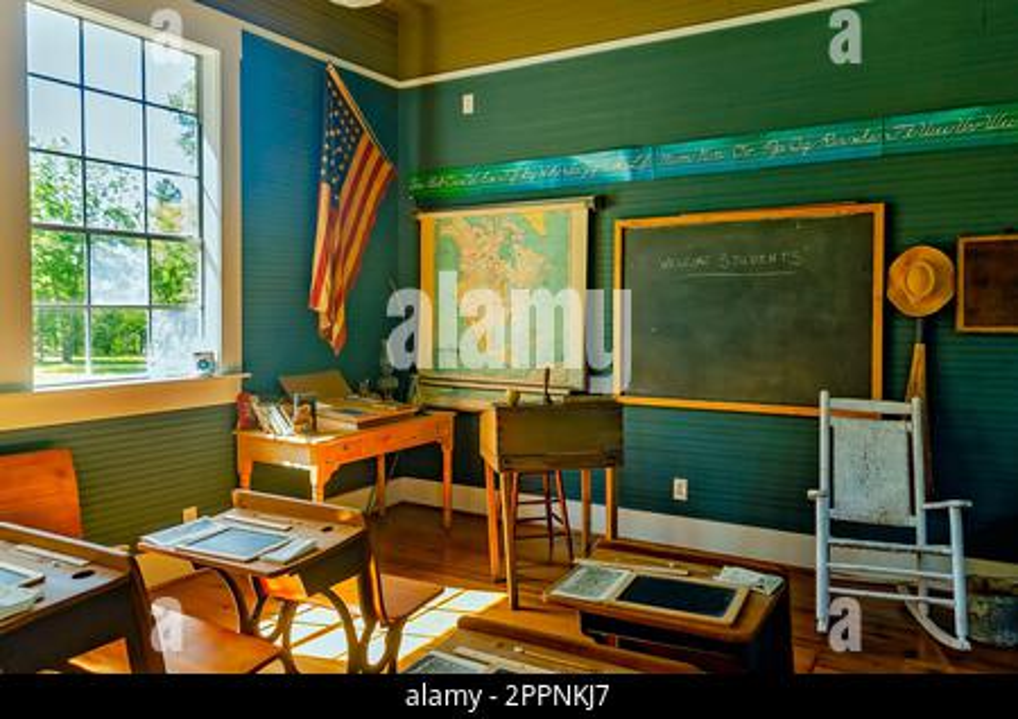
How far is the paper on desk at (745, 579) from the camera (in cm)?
224.9
